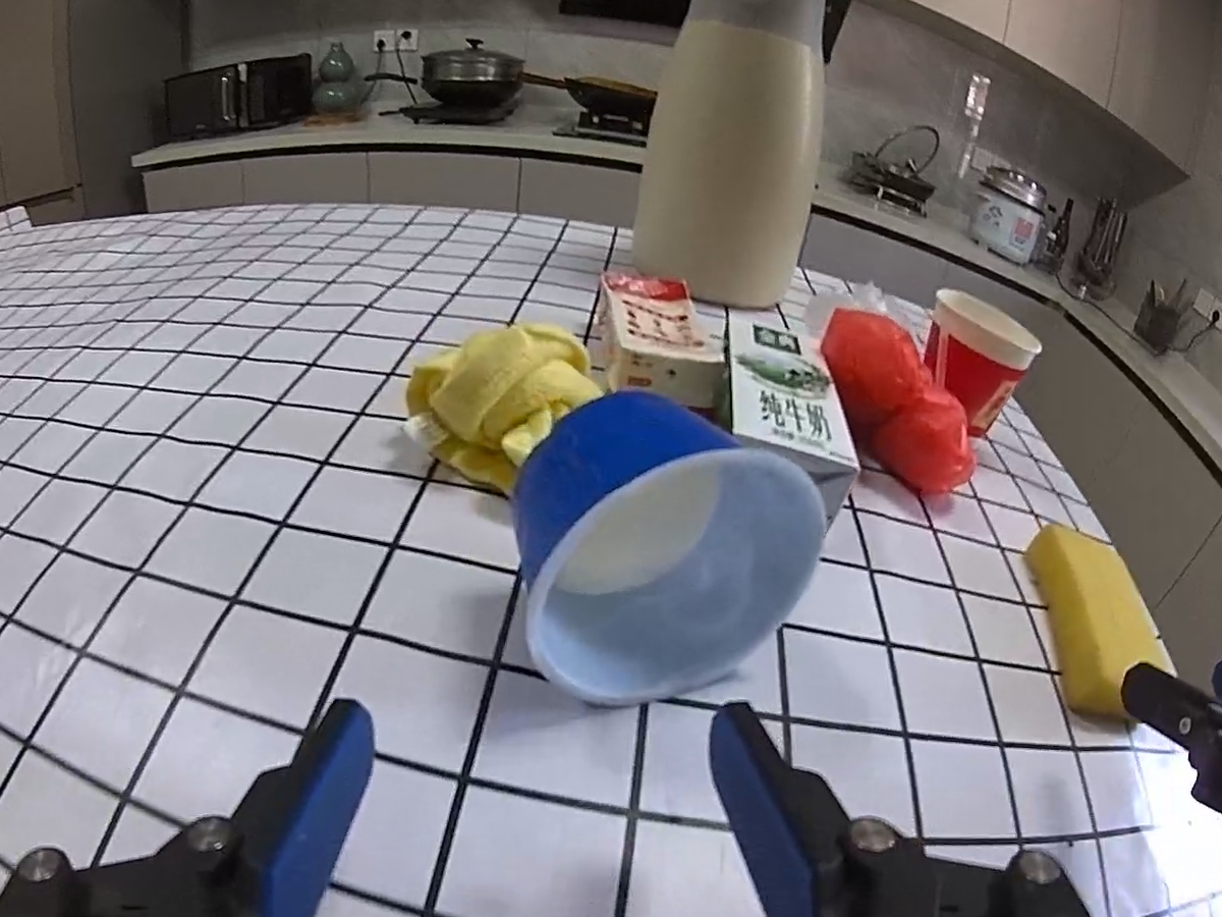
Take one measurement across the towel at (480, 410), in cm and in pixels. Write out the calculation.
True size ~ 6.7 cm
Opposite edges: (437, 457), (557, 328)
Apparent size = sqrt((557 - 437)**2 + (457 - 328)**2) = 176 px
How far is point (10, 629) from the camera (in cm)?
16.2
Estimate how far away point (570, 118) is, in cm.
154.4
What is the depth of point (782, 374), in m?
0.251
